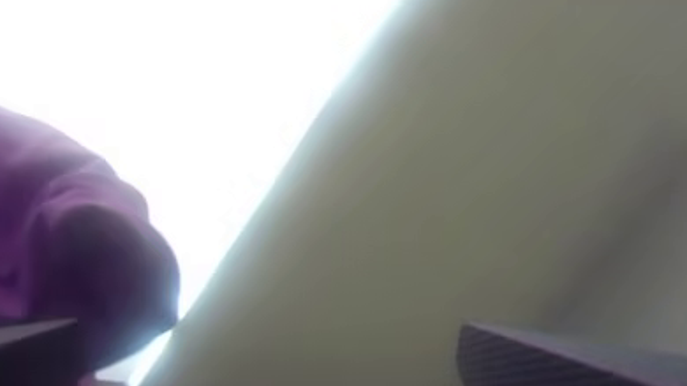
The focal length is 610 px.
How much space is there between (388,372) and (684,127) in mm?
801

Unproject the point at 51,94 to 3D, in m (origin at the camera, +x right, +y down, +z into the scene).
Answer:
(-0.303, -0.104, 0.577)

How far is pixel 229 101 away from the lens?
2.228ft

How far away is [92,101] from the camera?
60.3cm

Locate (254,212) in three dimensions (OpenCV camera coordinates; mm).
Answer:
(-118, 26, 803)

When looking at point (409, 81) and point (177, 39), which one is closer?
point (177, 39)

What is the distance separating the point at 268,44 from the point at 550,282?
2.805ft

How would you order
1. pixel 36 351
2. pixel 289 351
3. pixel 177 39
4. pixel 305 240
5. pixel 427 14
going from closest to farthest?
pixel 36 351, pixel 177 39, pixel 427 14, pixel 305 240, pixel 289 351

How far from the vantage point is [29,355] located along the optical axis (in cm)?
8.0

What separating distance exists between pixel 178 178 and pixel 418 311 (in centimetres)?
56.7

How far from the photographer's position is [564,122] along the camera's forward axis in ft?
3.116

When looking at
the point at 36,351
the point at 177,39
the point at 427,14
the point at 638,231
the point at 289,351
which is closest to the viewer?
the point at 36,351

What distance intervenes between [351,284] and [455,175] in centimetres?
24.3

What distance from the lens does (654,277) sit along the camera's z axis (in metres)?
1.186

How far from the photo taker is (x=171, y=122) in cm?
66.1

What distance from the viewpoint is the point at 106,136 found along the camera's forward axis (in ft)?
2.089

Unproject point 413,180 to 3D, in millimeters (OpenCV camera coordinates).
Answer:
(102, -18, 884)

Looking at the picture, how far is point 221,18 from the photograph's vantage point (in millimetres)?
616

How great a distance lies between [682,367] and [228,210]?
73.6 cm

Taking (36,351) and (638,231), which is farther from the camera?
(638,231)

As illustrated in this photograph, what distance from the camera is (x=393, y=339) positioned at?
1129mm

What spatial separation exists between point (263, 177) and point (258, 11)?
0.730 ft

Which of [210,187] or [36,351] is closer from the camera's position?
[36,351]
